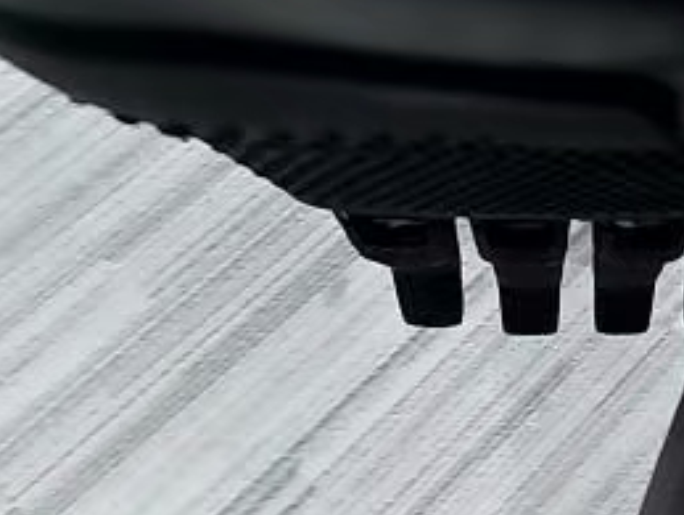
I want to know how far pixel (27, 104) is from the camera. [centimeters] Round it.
105 cm.
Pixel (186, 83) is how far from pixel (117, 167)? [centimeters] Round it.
92 cm.
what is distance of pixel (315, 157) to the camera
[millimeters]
78 mm.
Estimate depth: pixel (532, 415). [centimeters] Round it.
66 cm.
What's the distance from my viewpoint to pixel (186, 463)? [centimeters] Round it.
73 cm.
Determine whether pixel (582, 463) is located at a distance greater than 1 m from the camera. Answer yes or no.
No.
